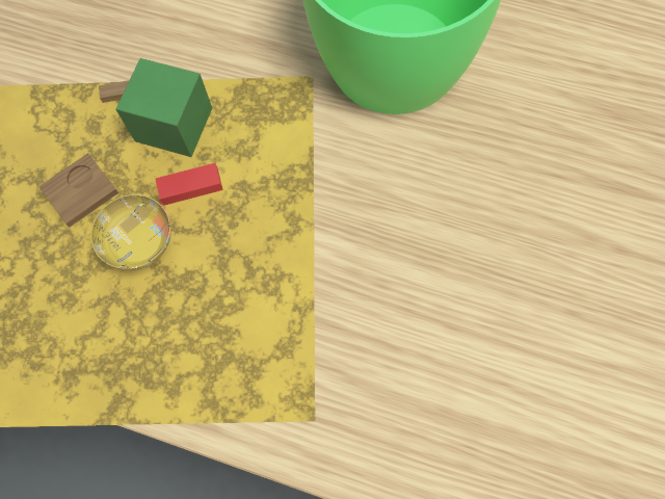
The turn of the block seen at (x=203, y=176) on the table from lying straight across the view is 15 degrees.
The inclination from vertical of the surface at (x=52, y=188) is 90 degrees.
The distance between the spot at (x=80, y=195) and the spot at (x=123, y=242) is 0.082 meters.
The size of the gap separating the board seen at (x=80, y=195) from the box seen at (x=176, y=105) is 0.055 meters.
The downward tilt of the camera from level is 70 degrees.
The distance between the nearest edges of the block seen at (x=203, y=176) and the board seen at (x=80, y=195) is 0.051 meters.
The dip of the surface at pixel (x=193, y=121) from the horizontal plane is 90 degrees.
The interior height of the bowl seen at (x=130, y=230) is 0.027 meters.
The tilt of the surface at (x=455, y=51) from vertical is 3 degrees.
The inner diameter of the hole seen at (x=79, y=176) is 0.032 meters.
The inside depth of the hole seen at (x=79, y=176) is 0.005 meters.
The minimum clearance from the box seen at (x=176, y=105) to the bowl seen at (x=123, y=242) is 0.076 meters.
